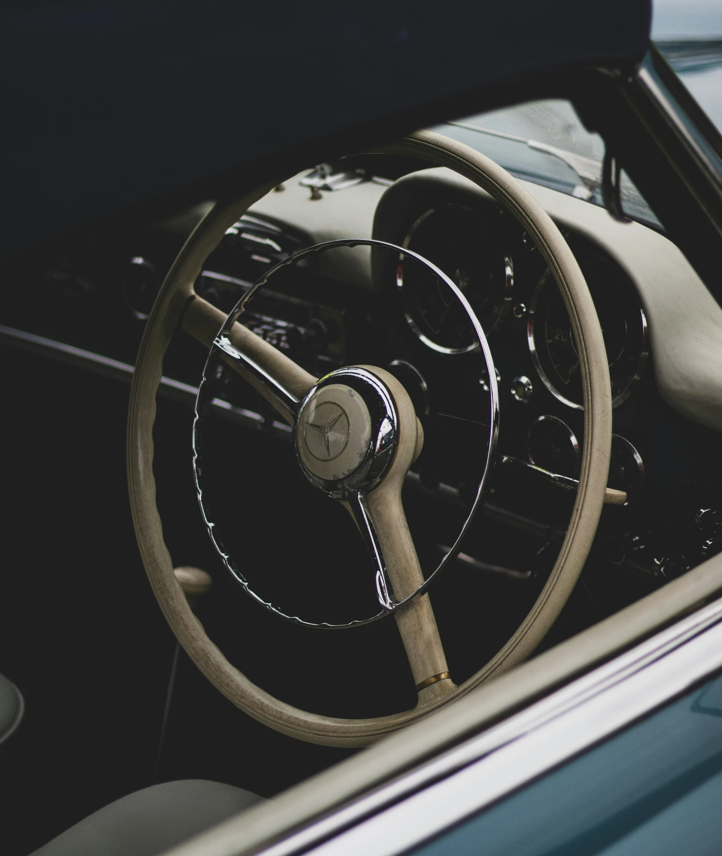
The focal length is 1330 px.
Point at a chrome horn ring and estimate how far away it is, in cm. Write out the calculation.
Location: (341, 436)
Edge pixels: (320, 245), (362, 625)
Size in pixels = √((362 − 320)² + (625 − 245)²) = 382 px
Actual size ≈ 25.2 cm
Distance from the camera = focal length × actual size / size in pixels = 1330 × 25.2 / 382 = 87.7 cm
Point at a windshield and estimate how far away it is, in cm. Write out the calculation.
Location: (546, 151)
Edge pixels: (437, 126), (659, 223)
Size in pixels = √((659 − 437)² + (223 − 126)²) = 242 px
Actual size ≈ 21.0 cm
Distance from the camera = focal length × actual size / size in pixels = 1330 × 21.0 / 242 = 115.4 cm
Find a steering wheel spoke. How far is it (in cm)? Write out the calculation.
Location: (402, 556)
Edge pixels: (376, 369), (422, 703)
Size in pixels = √((422 − 376)² + (703 − 369)²) = 337 px
Actual size ≈ 22.2 cm
Distance from the camera = focal length × actual size / size in pixels = 1330 × 22.2 / 337 = 87.6 cm
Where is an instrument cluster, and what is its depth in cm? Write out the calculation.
Location: (528, 385)
Edge pixels: (409, 204), (659, 580)
Size in pixels = √((659 − 409)² + (580 − 204)²) = 452 px
Actual size ≈ 37.4 cm
Distance from the camera = focal length × actual size / size in pixels = 1330 × 37.4 / 452 = 110.0 cm
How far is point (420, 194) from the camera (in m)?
1.172
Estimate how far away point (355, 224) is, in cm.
132.3
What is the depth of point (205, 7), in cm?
54.2
